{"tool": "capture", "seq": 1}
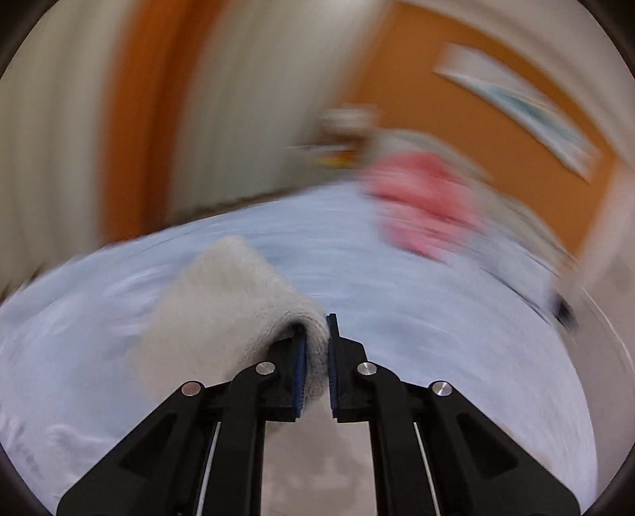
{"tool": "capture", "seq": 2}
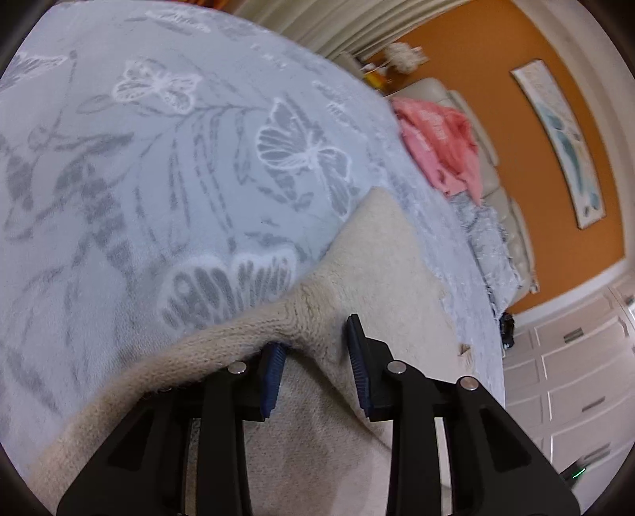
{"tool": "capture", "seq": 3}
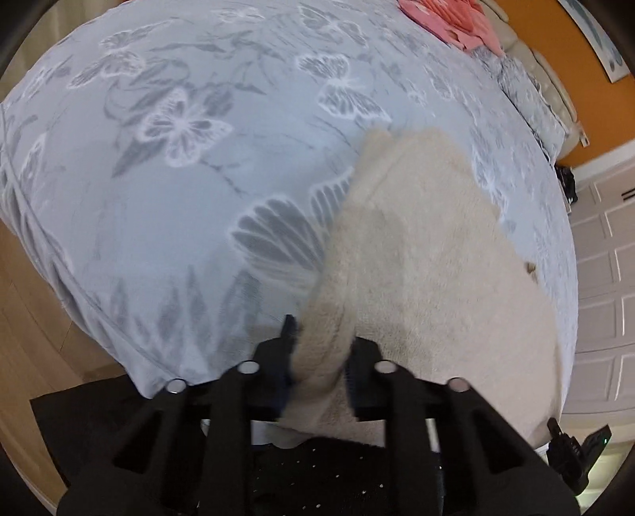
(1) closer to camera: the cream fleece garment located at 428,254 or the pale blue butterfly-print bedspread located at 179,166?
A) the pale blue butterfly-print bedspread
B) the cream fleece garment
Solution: A)
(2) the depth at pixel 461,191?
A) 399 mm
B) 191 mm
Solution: B)
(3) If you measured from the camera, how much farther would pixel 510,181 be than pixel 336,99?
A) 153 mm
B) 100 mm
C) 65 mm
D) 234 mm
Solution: A)
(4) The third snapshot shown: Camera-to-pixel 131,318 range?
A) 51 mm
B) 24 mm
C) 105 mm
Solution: C)
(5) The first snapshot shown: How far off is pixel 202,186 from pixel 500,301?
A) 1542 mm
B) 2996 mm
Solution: A)
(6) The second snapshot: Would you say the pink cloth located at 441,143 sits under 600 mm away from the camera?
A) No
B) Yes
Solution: A)
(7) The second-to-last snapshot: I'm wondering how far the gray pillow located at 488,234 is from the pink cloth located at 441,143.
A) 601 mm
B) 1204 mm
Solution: A)
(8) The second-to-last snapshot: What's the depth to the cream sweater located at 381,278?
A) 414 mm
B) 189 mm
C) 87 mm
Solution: B)
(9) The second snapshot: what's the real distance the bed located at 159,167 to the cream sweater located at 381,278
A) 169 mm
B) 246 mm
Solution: A)
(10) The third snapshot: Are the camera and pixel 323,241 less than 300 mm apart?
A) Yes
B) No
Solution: A)
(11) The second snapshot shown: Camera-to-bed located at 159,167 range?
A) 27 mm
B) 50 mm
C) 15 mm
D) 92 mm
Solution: D)
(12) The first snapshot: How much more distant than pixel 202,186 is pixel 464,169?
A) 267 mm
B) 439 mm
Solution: A)
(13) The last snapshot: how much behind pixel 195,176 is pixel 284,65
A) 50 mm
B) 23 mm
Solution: A)
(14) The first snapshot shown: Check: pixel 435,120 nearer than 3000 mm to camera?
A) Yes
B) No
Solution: A)
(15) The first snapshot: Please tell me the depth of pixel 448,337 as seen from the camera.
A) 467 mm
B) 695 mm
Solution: A)
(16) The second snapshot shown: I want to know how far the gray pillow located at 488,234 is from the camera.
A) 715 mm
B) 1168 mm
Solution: B)
